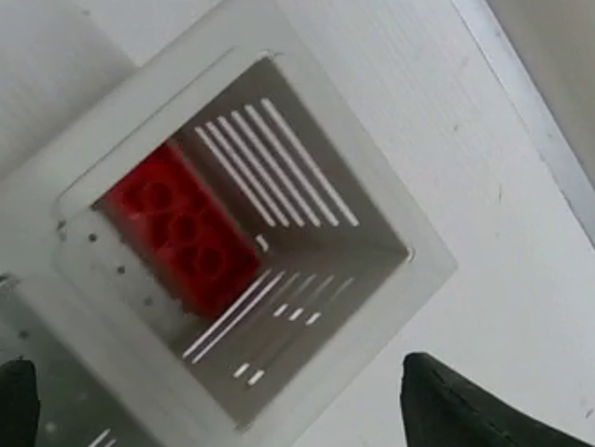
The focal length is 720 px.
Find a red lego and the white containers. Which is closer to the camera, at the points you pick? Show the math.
Red lego: pixel (187, 227), depth ≈ 27.3 cm
White containers: pixel (386, 313), depth ≈ 21.6 cm
Compare the depths: 21.6 < 27.3
Answer: white containers
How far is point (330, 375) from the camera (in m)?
0.210
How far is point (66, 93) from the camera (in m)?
0.301
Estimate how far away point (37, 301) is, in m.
0.178
